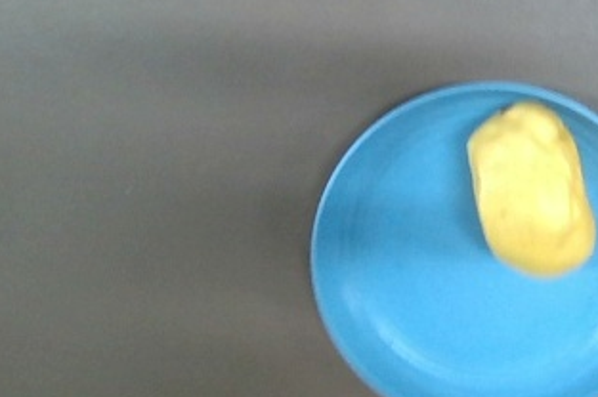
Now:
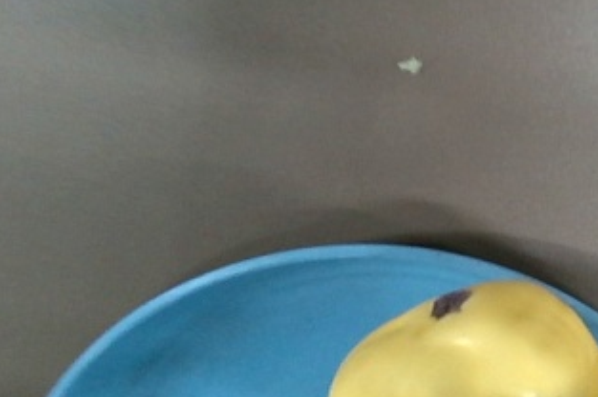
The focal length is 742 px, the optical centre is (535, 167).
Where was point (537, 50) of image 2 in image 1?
out of view
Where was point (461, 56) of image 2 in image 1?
out of view
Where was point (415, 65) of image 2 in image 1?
out of view
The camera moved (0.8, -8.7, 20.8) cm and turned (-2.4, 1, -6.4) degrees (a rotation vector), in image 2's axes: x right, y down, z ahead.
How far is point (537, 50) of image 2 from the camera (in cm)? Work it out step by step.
Match in image 1: out of view, so can't triangulate
Depth ≈ 18.6 cm
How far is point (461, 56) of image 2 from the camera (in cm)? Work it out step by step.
Match in image 1: out of view, so can't triangulate
Depth ≈ 18.7 cm
